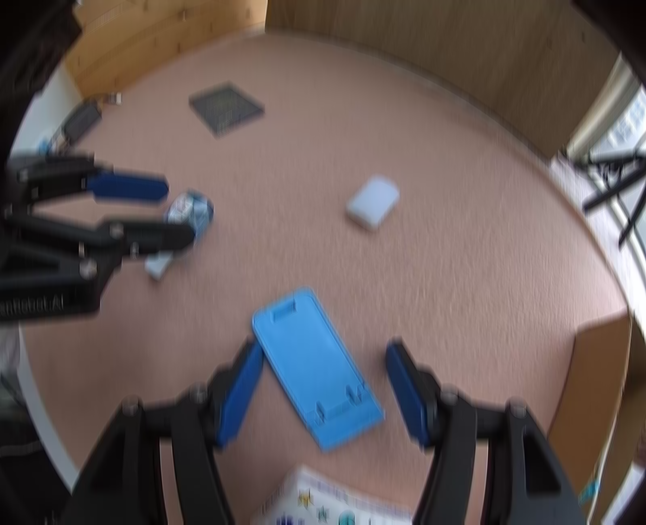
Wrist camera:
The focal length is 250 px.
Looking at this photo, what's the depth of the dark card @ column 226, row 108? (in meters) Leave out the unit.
0.182

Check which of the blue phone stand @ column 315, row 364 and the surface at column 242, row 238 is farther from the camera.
surface at column 242, row 238

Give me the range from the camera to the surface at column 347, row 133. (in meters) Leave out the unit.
0.172

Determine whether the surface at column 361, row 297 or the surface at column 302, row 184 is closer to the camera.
surface at column 361, row 297

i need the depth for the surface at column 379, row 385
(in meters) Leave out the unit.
0.118

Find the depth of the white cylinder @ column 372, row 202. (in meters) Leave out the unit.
0.139

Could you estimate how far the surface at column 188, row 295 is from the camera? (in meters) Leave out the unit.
0.129

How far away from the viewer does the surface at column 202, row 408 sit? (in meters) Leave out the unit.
0.067

